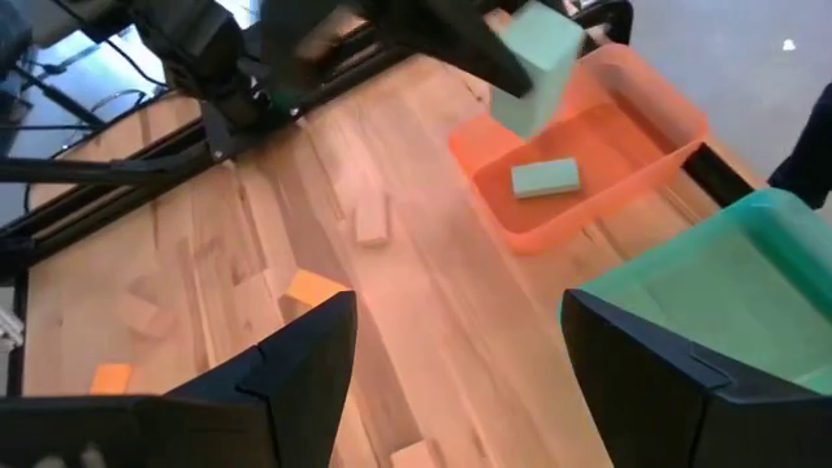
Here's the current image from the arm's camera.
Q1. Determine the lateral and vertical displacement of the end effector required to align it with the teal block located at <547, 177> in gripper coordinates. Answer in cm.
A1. 10.8 cm to the right and 3.6 cm down

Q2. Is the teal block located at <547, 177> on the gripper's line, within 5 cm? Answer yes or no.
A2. no

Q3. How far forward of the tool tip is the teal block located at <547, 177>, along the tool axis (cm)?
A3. 30.5 cm

